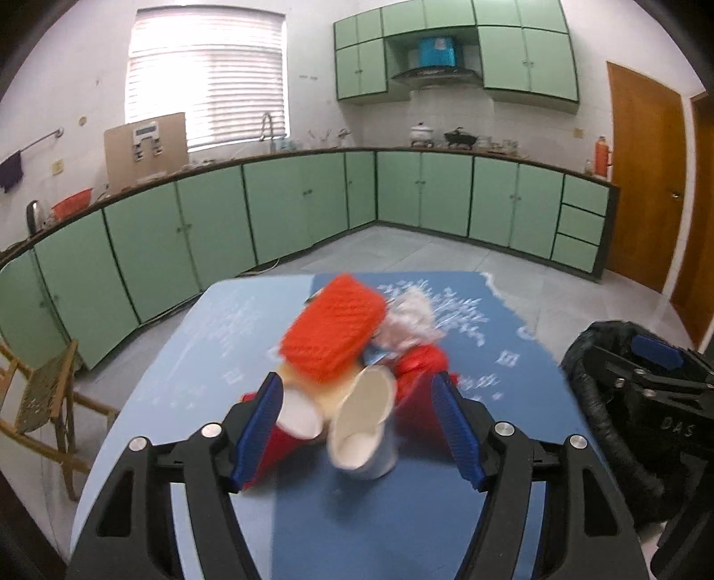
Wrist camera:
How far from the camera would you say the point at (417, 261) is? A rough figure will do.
The depth of the point at (417, 261) is 6 ft.
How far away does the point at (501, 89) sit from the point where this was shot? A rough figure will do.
The picture puts the point at (501, 89) at a depth of 5 ft.
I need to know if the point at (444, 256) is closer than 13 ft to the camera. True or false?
true
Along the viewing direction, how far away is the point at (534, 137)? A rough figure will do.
The z-distance from the camera to the point at (534, 137) is 6 ft.
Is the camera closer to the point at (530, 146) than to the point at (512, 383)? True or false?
false
